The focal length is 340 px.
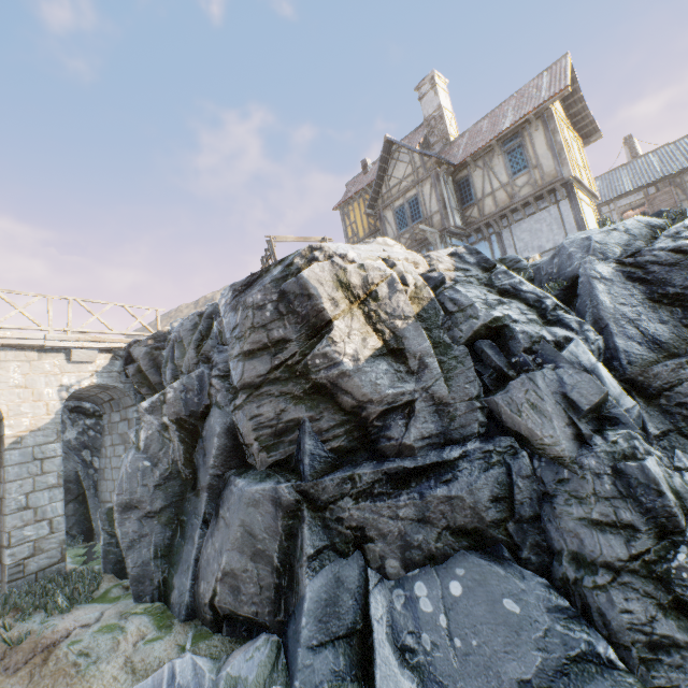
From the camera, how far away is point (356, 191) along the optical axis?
72.7 feet

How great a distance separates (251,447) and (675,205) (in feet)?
81.3

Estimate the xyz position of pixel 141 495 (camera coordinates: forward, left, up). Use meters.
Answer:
(7.84, 4.62, -3.44)

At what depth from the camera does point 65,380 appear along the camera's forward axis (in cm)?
971

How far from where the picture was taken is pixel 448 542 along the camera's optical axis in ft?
18.0

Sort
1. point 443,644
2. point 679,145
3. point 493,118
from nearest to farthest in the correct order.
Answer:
point 443,644 → point 493,118 → point 679,145

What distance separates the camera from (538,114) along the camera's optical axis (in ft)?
45.7

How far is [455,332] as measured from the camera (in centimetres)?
646

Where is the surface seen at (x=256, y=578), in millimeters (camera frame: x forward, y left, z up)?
(6023, 1534, -4113)

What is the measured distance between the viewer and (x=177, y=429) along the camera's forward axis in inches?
316

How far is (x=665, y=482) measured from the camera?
4.85m

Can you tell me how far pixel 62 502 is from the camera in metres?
9.07

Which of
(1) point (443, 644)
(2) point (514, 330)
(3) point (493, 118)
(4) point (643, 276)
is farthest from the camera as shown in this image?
(3) point (493, 118)

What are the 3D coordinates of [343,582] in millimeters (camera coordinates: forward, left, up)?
(5570, 9, -3856)

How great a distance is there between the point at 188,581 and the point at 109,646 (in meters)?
1.47

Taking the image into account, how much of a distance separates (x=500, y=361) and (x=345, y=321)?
9.54ft

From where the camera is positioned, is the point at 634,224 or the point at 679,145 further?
the point at 679,145

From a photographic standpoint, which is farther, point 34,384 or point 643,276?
point 34,384

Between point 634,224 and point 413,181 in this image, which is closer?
point 634,224

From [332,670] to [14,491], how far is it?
28.5ft

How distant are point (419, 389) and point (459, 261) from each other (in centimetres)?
368

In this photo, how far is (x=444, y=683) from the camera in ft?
14.7

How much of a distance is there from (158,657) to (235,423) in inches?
156
